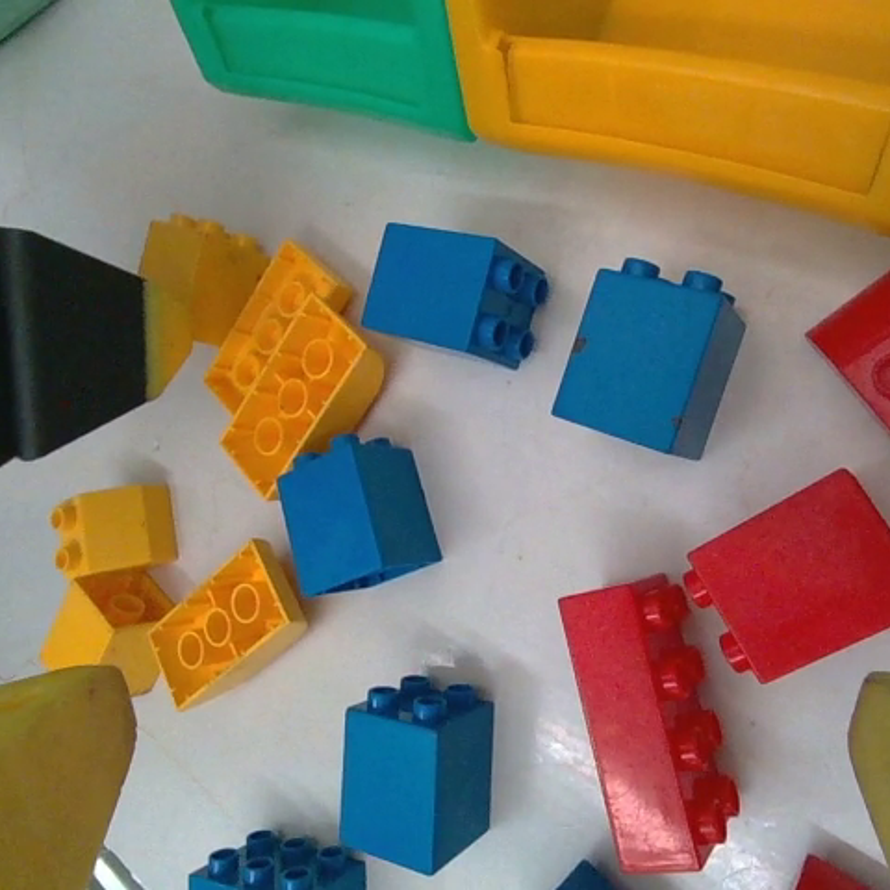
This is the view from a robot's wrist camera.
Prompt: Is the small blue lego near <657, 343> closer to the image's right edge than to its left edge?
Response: Yes.

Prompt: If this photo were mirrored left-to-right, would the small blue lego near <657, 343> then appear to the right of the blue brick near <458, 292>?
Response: No.

